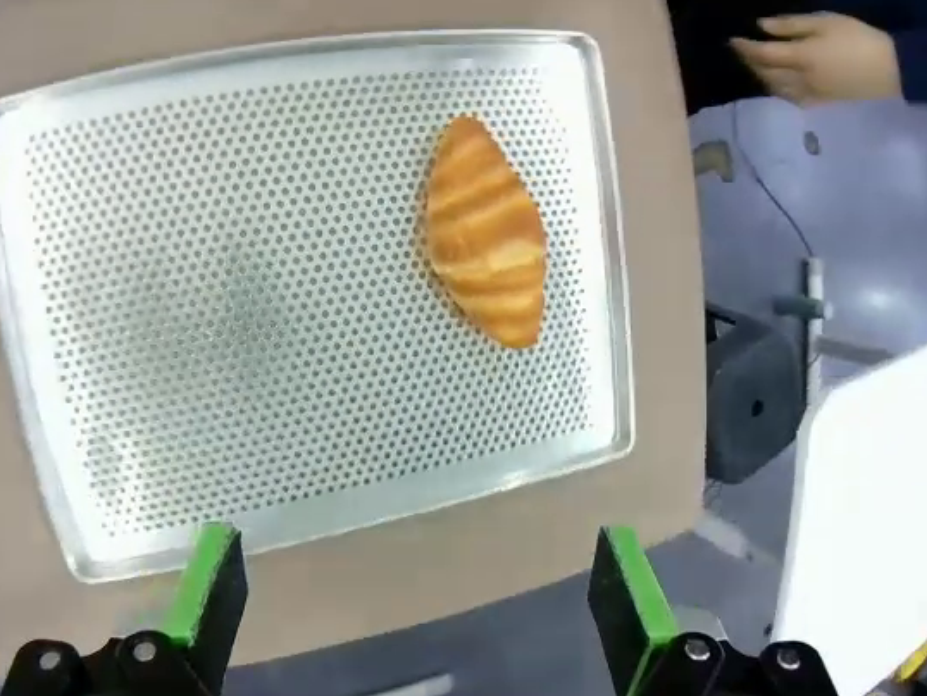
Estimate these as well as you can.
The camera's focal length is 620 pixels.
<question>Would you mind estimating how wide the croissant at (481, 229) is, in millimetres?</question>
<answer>74 mm</answer>
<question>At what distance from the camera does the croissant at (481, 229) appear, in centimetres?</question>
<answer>34.8 cm</answer>
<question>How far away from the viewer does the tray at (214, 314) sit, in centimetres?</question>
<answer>35.7 cm</answer>
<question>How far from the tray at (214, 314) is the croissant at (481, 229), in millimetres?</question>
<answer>164 mm</answer>
